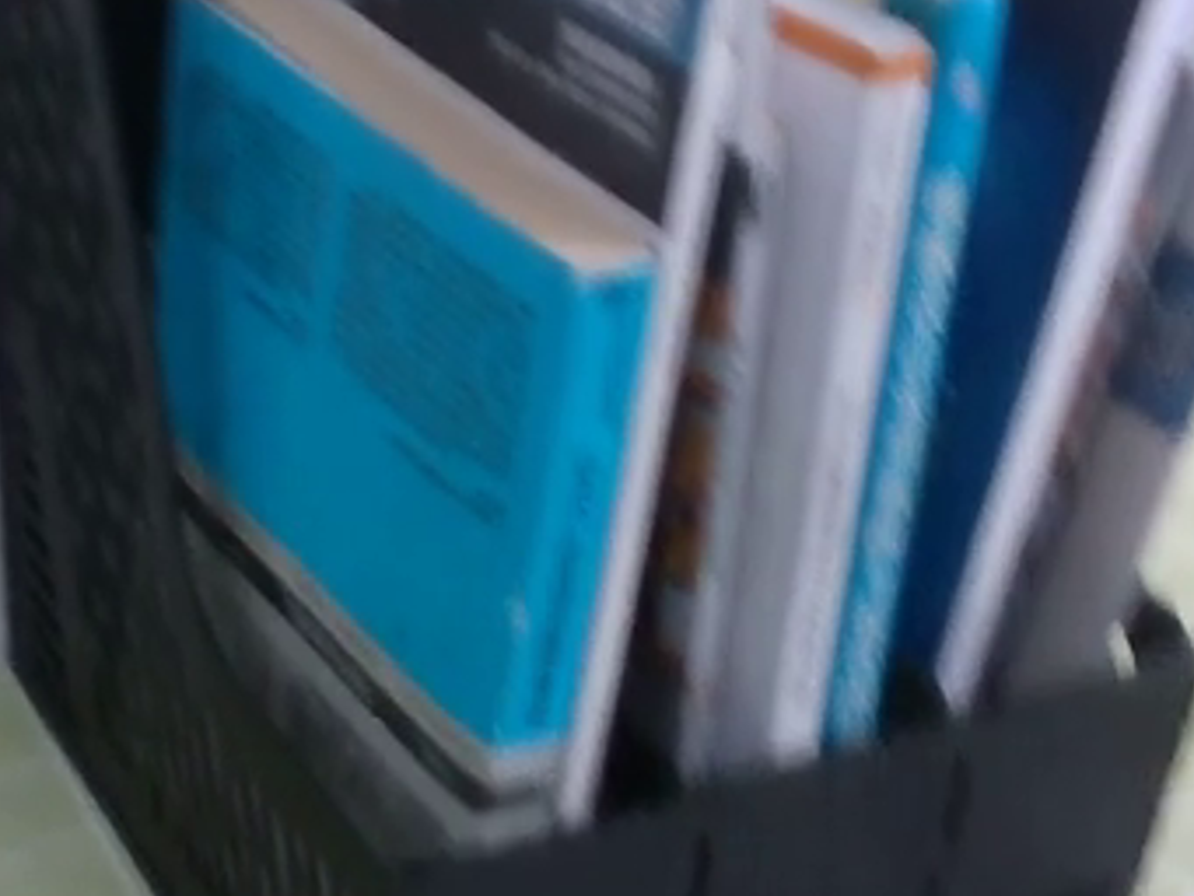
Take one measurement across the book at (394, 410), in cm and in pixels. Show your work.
Physical size ≈ 14.6 cm
Opposite edges: (374, 703), (418, 64)
Size in pixels = √((418 - 374)² + (703 - 64)²) = 641 px
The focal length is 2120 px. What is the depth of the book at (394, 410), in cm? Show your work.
Distance = focal length · physical size / size in pixels = 2120 · 14.6 / 641 = 48.3 cm
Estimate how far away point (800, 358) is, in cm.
45.2
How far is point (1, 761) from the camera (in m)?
0.680
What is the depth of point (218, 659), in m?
0.542
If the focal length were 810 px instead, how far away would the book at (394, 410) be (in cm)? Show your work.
Distance = focal length · physical size / size in pixels = 810 · 14.6 / 641 = 18.4 cm
